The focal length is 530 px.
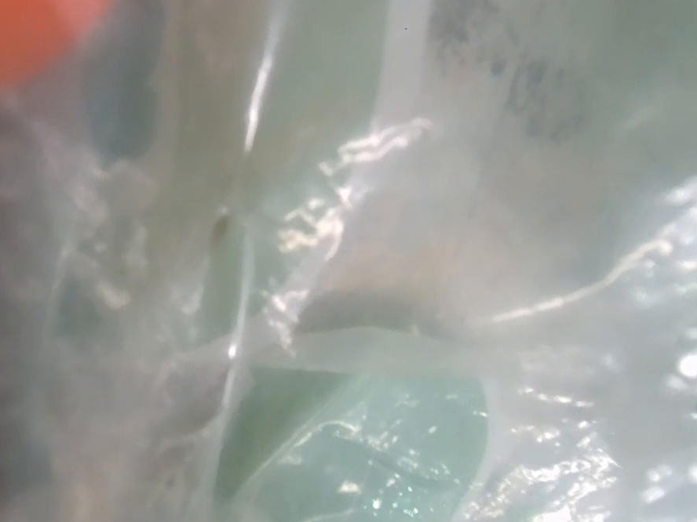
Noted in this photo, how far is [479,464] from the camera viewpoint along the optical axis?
0.109m

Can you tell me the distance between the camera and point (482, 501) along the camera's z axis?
11.2 centimetres

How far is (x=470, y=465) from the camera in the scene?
0.358 feet

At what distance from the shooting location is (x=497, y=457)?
11.0 centimetres

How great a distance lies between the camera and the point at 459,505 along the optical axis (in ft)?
0.363
